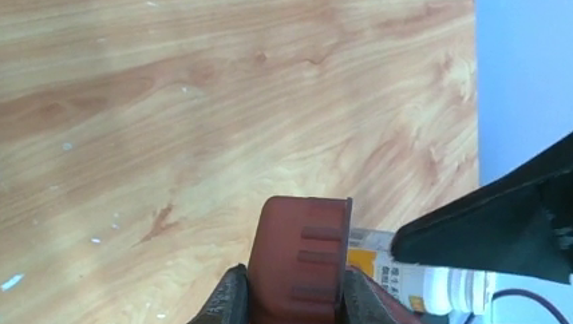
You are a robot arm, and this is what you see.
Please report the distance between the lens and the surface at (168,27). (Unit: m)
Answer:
0.267 m
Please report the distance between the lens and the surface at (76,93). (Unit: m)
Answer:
0.228 m
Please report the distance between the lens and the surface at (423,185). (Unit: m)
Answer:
0.553 m
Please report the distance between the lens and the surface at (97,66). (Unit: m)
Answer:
0.235 m
